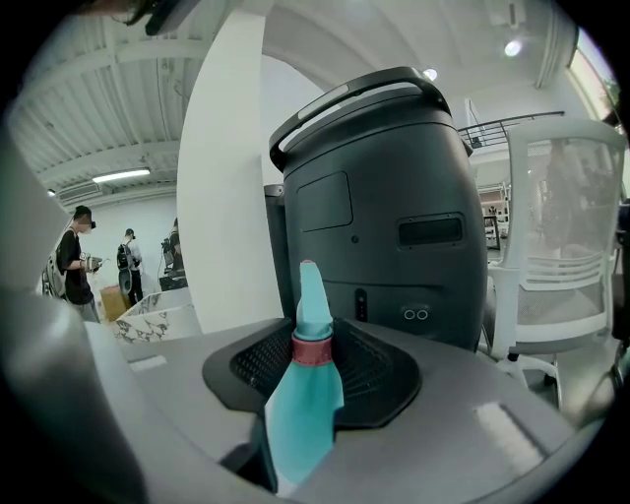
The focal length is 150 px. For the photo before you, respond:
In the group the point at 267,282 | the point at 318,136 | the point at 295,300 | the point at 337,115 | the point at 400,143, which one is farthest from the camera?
the point at 295,300

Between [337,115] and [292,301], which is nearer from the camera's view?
[337,115]

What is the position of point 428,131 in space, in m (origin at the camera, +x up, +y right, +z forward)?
(0.225, 0.219, 0.203)

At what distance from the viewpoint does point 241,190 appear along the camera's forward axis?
1.233 feet

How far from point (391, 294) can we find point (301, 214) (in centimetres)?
29.3

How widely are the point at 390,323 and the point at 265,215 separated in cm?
42.8

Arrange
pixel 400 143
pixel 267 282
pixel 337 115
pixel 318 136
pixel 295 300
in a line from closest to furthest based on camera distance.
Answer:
pixel 400 143, pixel 337 115, pixel 318 136, pixel 267 282, pixel 295 300

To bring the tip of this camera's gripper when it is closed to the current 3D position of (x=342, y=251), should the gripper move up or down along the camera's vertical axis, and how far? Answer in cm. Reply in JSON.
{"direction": "up", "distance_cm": 4.2}

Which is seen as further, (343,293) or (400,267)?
(343,293)

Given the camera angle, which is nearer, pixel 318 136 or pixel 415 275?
pixel 415 275

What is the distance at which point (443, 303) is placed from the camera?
0.220 m

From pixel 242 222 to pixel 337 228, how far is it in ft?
0.835

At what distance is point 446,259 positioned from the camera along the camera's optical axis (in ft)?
0.707

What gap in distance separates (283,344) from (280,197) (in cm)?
79.3

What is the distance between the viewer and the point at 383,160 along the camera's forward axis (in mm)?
255

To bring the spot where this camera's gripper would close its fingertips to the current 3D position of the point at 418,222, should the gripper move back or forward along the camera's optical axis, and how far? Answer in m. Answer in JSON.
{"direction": "forward", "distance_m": 0.130}

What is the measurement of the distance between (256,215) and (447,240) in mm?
455

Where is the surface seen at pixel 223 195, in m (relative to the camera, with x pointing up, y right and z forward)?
(0.137, -0.246, 0.346)

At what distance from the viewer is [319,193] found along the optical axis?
0.349 metres

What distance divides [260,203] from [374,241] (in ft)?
1.080

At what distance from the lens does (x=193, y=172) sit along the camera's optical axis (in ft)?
0.959

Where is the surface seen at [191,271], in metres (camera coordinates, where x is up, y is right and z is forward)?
(-0.060, -0.304, 0.296)

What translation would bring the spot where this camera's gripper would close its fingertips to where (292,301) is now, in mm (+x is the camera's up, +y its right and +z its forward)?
(-134, -73, 376)

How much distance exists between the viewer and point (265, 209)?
42.1cm

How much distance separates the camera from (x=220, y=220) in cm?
34.3

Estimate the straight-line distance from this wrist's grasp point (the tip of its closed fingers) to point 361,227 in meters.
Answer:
0.234

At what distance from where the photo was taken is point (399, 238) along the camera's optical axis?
0.257 metres
